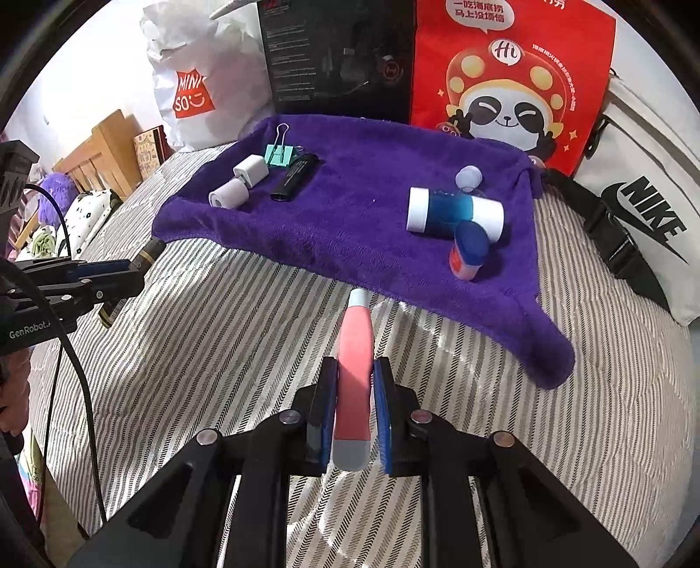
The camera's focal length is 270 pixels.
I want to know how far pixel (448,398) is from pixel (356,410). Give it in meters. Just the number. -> 0.071
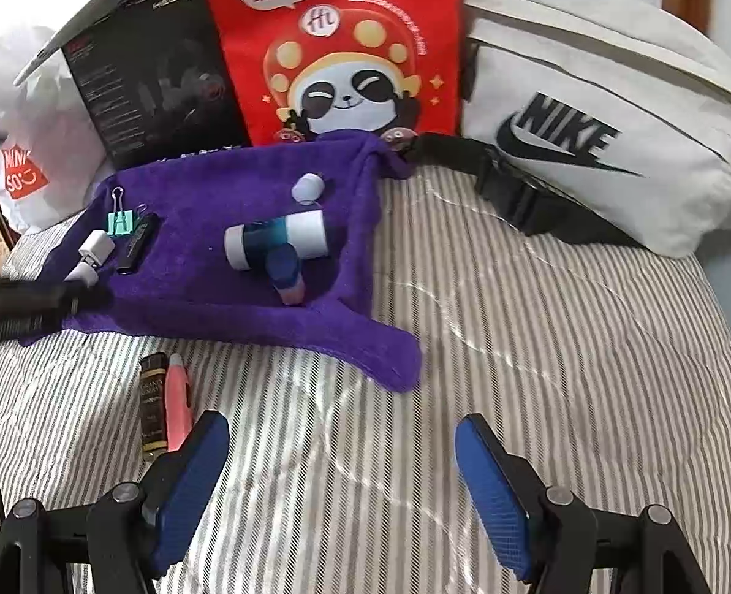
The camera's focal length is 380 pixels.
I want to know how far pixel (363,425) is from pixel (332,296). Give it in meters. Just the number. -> 0.078
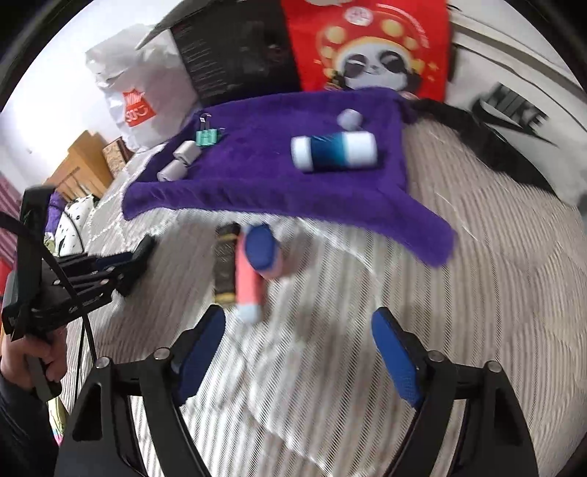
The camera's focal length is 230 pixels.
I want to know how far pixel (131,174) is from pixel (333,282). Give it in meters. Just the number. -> 0.470
